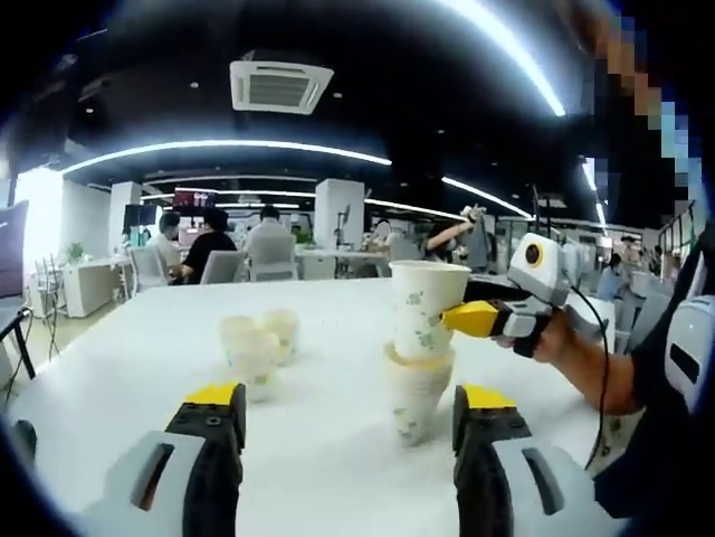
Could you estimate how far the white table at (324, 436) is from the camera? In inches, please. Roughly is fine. 9 inches
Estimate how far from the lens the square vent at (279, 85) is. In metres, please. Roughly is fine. 1.68 metres
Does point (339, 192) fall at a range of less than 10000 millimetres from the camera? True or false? True
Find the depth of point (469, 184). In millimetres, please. 4555 millimetres
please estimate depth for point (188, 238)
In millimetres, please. 2421 millimetres
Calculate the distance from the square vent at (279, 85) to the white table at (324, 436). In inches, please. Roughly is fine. 105 inches
